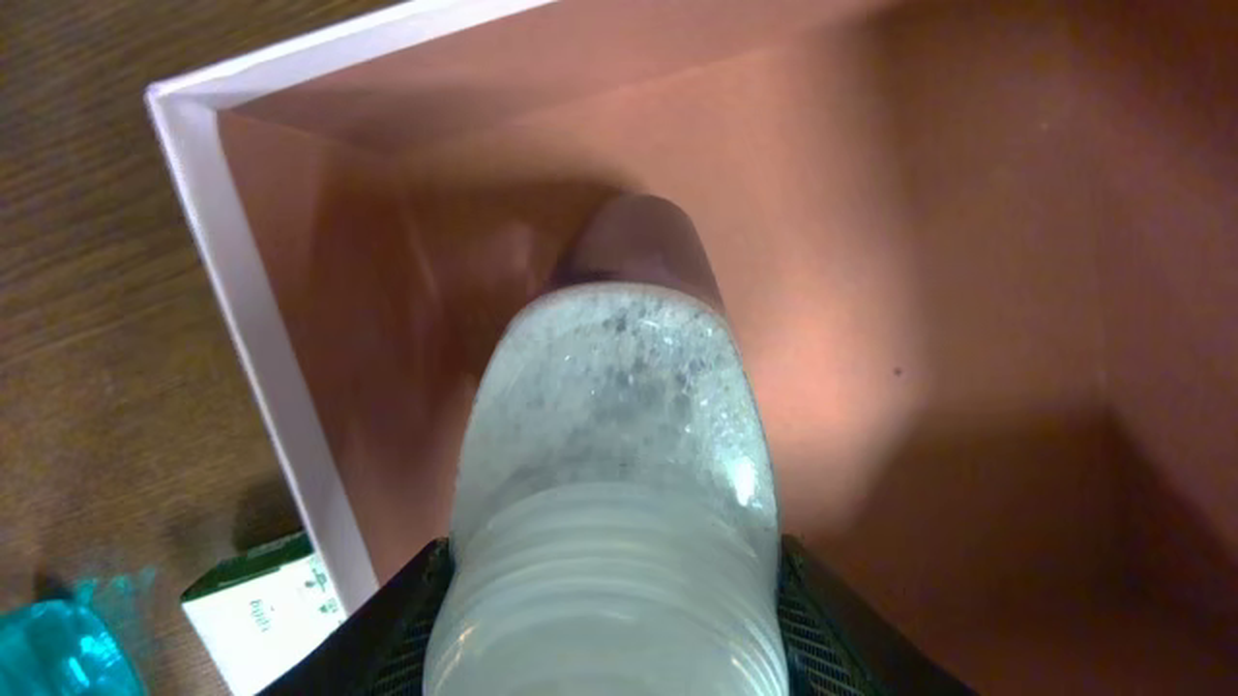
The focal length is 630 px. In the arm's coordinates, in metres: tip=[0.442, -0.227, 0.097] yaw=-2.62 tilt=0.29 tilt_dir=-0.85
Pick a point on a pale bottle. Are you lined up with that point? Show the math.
Pale bottle: pixel (610, 445)
Going straight down, the gripper lands at: (640, 401)
Error right in the image ≈ 0.000 m
Error up in the image ≈ 0.023 m (as if seen from straight overhead; perspective puts the point's pixel below the landing spot)
Image right, in the arm's axes = (cos(yaw), sin(yaw)) = (cos(-2.62), sin(-2.62)) = (-0.867, -0.498)
Image up, in the arm's axes = (-sin(yaw), cos(yaw)) = (0.498, -0.867)
Move = error right × image right + error up × image up = 0.000 × (-0.867, -0.498) + 0.023 × (0.498, -0.867) = (0.011, -0.020) m
New position = tip + move = (0.442, -0.227) + (0.011, -0.020) = (0.453, -0.247) m
Length of the move = √(0.011² + (-0.020)²) = 0.023 m
Lined up (within 0.02 m)? 0.023 ≥ 0.02, so no
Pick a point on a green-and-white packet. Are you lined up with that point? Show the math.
Green-and-white packet: pixel (262, 609)
Going straight down, the gripper lands at: (640, 401)
Error right in the image ≈ -0.112 m
Error up in the image ≈ -0.061 m
Image right, in the arm's axes = (cos(yaw), sin(yaw)) = (cos(-2.62), sin(-2.62)) = (-0.867, -0.498)
Image up, in the arm's axes = (-sin(yaw), cos(yaw)) = (0.498, -0.867)
Move = error right × image right + error up × image up = -0.112 × (-0.867, -0.498) + (-0.061) × (0.498, -0.867) = (0.067, 0.109) m
New position = tip + move = (0.442, -0.227) + (0.067, 0.109) = (0.509, -0.118) m
Length of the move = √(0.067² + 0.109²) = 0.128 m
Lined up (within 0.02 m)? 0.128 ≥ 0.02, so no
